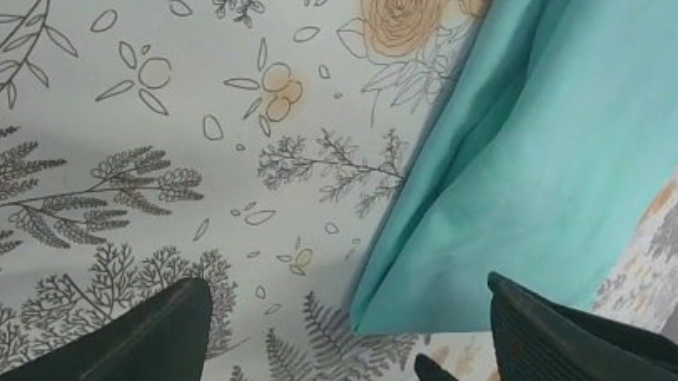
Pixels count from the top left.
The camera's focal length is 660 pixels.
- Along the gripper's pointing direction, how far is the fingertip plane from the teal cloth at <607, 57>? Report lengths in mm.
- 126 millimetres
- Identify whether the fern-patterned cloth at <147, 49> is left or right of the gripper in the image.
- Left
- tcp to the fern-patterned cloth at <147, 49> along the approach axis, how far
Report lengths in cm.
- 4.2 centimetres
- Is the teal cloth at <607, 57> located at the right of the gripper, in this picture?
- Yes
